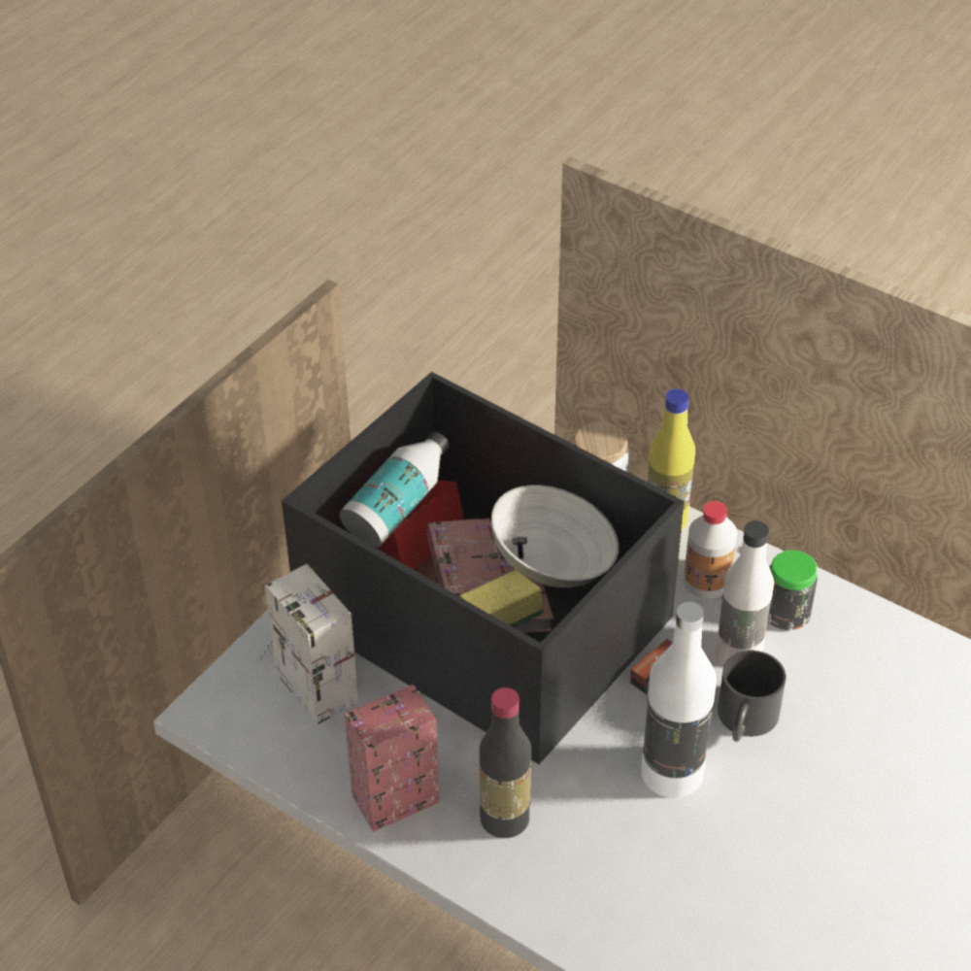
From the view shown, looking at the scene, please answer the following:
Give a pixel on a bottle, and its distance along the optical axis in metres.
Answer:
(746, 596), 2.294 metres

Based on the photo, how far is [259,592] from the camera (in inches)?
117.01

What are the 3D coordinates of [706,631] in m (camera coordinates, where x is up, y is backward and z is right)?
(-0.192, -2.437, 0.290)

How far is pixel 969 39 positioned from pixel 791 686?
277.8 cm

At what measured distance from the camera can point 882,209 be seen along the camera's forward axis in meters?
4.16

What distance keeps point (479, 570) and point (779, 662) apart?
39.2 cm

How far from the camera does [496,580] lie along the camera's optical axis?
2.28 metres

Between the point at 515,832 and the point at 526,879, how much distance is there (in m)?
0.06

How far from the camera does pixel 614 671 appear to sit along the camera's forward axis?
2.36 meters

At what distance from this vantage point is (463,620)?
86.62 inches

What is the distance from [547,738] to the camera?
2270 mm

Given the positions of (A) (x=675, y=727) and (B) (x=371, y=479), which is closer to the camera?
(A) (x=675, y=727)

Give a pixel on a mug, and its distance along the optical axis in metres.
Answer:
(751,693), 2.359 metres

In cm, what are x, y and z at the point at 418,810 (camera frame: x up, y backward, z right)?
(-39.1, -223.8, -8.0)

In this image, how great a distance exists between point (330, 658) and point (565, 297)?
0.83m

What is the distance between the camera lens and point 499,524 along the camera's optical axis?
7.716 ft

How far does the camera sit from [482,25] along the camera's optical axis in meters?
4.70

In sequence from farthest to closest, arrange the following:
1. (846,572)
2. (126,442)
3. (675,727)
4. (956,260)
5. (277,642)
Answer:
(956,260) > (126,442) > (846,572) > (277,642) > (675,727)

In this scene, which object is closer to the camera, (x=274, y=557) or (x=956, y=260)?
(x=274, y=557)
